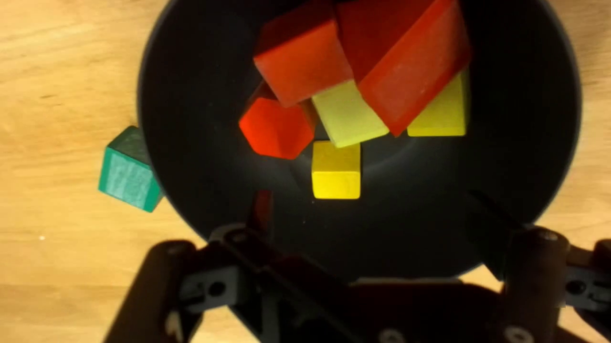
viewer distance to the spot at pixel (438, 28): 0.128 m
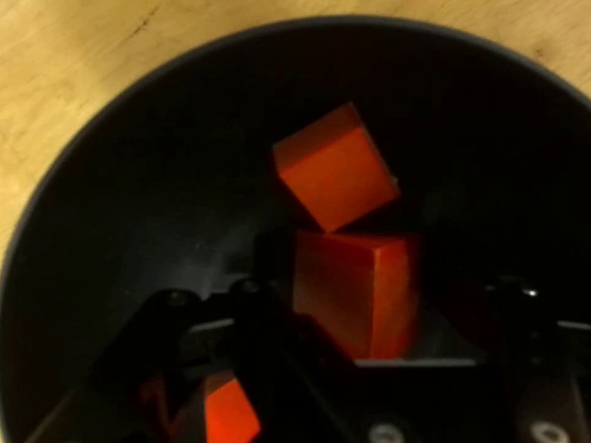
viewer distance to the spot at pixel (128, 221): 0.143 m
